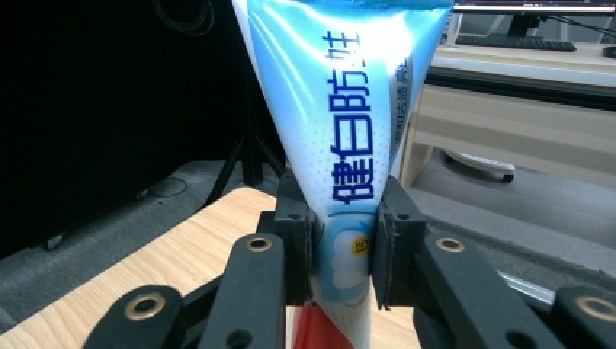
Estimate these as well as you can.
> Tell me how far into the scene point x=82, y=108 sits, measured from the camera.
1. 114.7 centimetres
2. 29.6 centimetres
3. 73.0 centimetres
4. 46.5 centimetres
1. 114.7 centimetres
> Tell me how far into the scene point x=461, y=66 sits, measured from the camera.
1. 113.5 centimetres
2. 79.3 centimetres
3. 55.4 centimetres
1. 113.5 centimetres
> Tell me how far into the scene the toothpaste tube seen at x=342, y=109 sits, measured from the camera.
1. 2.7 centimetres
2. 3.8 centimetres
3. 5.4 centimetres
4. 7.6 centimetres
4. 7.6 centimetres
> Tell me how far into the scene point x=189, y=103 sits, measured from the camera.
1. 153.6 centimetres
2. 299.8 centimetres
1. 153.6 centimetres
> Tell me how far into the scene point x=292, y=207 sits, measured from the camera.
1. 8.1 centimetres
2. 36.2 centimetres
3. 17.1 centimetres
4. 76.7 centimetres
1. 8.1 centimetres
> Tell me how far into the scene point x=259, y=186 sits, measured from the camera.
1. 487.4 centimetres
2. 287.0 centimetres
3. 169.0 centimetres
3. 169.0 centimetres
